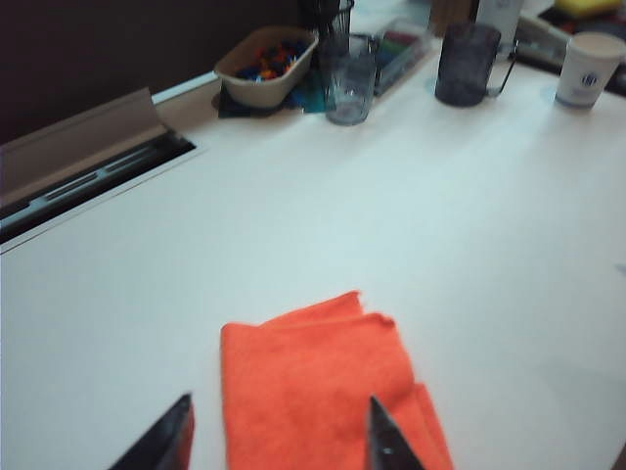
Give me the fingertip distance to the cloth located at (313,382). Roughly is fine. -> ~268mm.
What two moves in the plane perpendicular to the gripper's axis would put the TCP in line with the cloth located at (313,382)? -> 1mm to the right, 192mm down.
